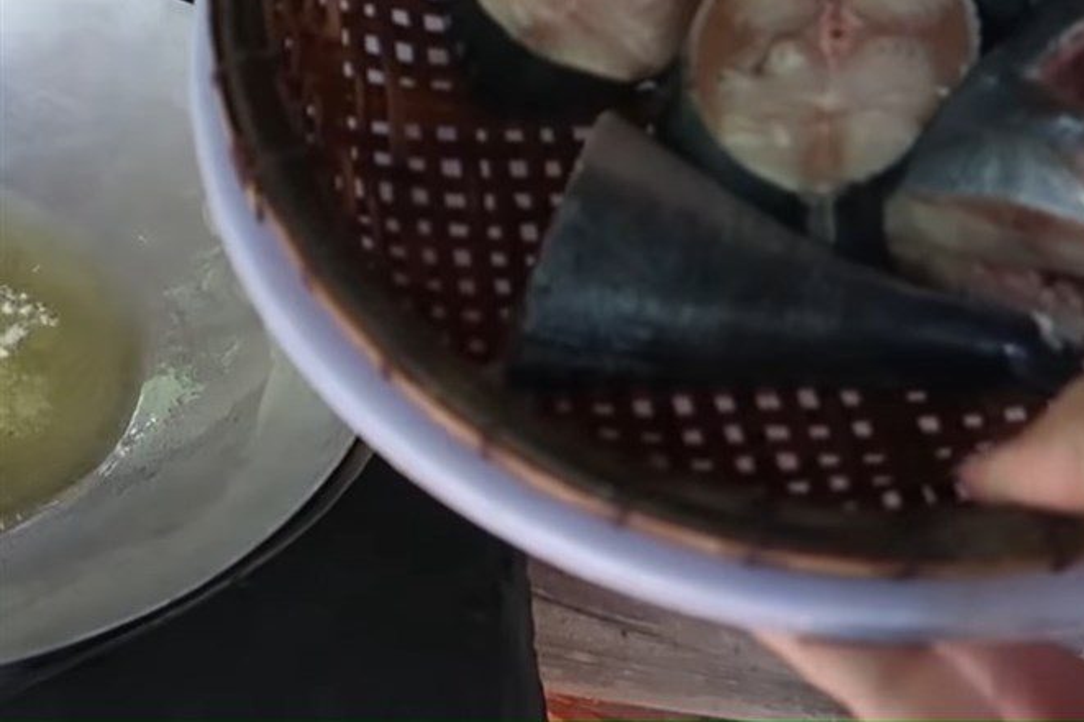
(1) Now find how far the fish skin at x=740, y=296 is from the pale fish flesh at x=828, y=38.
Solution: 10.4 centimetres
